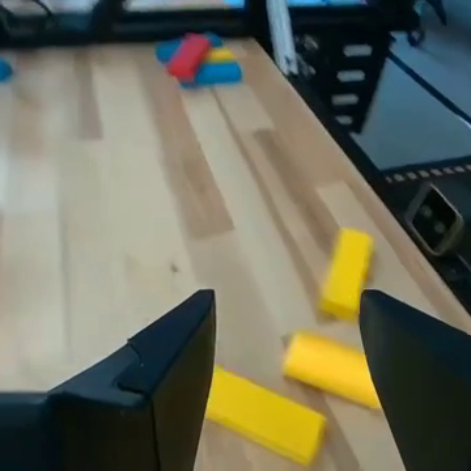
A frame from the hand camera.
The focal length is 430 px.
Question: 1 centimetre of clearance, enough for the longer yellow bar seen at [342, 289]?
Answer: No.

Question: Now determine: the red block seen at [185, 63] or the longer yellow bar seen at [342, 289], which is farther from the camera?
Answer: The red block.

Question: Could you work out the distance between the yellow block seen at [280, 424] and the longer yellow bar seen at [342, 289]? Round it.
Answer: roughly 10 centimetres

Question: For this image, determine the depth of the yellow block seen at [280, 424]. Round it.
Answer: About 23 centimetres from the camera.

